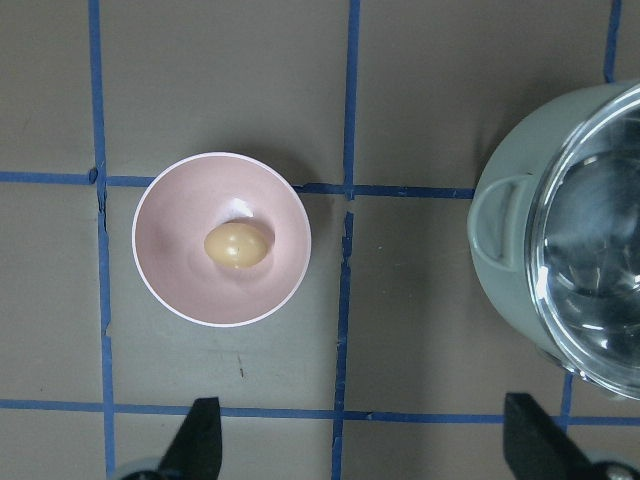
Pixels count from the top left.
Prompt: Find the tan egg and give the pixel.
Response: column 239, row 245

Prompt: Where in the image can you see the pink bowl?
Response: column 174, row 265

